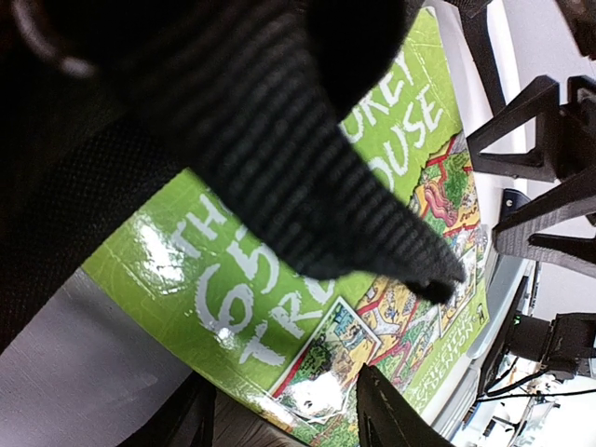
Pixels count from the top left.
Relative to the camera, is pixel <405, 327> nearer than pixel <453, 326>?
A: No B: Yes
Answer: B
Out of pixel <472, 106> and pixel <509, 251>, which one is the farther away?
A: pixel <509, 251> B: pixel <472, 106>
Answer: B
Would you say pixel <468, 215> sits under 13in away from the camera?
A: Yes B: No
Answer: A
Along the camera's depth axis, how much farther is pixel <421, 171> than pixel <102, 393>?
A: 0.8in B: 1.5in
Answer: B
how far pixel <509, 251> from pixel <421, 171>
A: 2.1in B: 1.1in
Answer: A
Using depth, how far is pixel <472, 106> from pixel <453, 326>?
A: 3.2in B: 6.3in
Answer: B
Between pixel <405, 327> and pixel <468, 215>, how far is it?
A: 4.6in B: 2.5in
Answer: B
